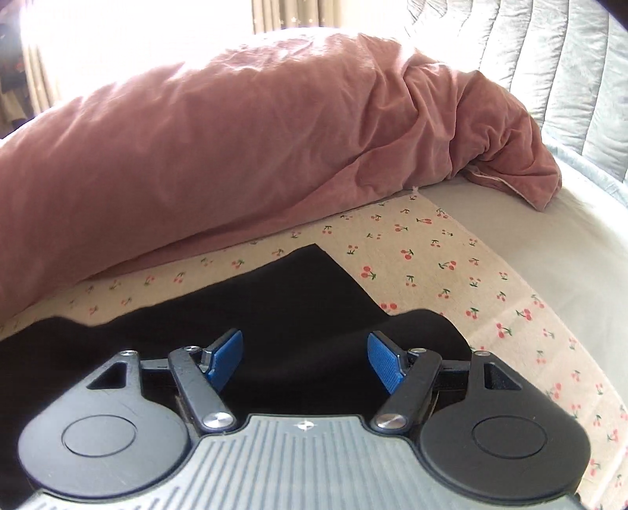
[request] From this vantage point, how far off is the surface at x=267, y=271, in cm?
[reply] 24.6
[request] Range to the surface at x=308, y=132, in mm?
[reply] 264
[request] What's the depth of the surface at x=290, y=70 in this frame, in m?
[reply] 0.247
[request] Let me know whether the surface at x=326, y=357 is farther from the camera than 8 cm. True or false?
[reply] True.
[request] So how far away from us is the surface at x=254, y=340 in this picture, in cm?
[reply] 19.6
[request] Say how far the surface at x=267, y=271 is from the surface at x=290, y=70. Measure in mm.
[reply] 203
